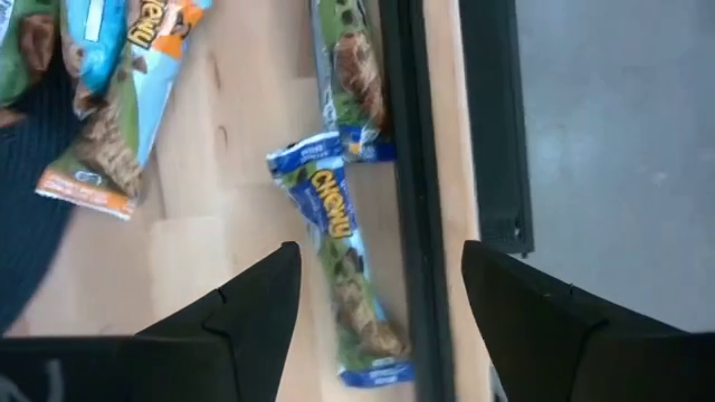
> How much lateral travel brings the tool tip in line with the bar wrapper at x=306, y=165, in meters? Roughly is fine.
left 0.03m
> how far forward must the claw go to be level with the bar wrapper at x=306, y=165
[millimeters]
74mm
